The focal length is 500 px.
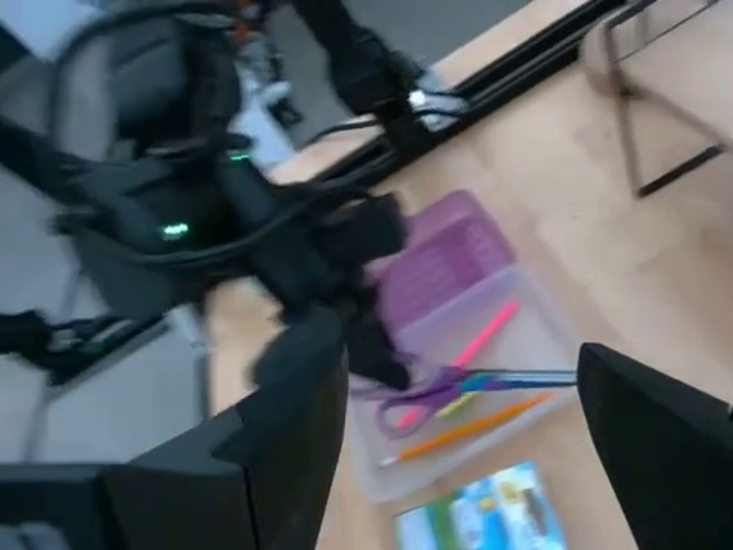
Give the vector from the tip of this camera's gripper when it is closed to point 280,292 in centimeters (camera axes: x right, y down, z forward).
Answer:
(-7.5, -0.8, 21.2)

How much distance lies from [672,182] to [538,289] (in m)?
0.174

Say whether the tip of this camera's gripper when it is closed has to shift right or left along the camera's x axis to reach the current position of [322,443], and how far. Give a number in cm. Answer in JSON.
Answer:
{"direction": "left", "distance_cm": 2.8}

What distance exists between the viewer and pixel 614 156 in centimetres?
49.7

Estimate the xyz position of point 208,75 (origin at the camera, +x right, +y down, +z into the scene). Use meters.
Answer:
(-0.090, -0.115, 0.294)

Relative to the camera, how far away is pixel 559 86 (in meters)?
0.599

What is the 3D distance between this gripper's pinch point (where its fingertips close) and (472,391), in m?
0.342

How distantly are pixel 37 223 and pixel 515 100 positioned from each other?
3.492 metres

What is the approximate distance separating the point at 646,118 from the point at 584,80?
0.112m

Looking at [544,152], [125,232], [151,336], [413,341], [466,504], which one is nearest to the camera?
[125,232]

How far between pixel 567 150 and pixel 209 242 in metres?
0.416

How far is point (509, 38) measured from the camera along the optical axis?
2.254 feet

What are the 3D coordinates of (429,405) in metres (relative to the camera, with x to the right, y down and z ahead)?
(0.058, 0.117, 0.440)

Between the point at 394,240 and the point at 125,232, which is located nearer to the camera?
the point at 125,232

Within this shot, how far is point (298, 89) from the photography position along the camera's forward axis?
109.82 inches

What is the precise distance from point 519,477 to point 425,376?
5.35 inches

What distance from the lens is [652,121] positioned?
0.497m

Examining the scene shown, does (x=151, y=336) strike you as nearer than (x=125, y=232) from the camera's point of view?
No

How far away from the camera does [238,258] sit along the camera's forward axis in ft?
1.010

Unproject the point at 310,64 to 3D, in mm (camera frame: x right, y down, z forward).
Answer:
(-310, -1198, 2868)

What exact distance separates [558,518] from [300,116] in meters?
2.523

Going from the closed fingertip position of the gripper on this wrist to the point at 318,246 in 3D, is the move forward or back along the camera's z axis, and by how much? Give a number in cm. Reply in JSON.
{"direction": "forward", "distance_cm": 21.8}

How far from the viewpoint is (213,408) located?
1.924 feet

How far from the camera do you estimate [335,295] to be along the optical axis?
0.323 meters

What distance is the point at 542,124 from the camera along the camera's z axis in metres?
0.577

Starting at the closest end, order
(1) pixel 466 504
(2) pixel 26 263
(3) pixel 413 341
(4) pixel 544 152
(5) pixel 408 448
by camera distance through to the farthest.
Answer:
1. (1) pixel 466 504
2. (5) pixel 408 448
3. (3) pixel 413 341
4. (4) pixel 544 152
5. (2) pixel 26 263
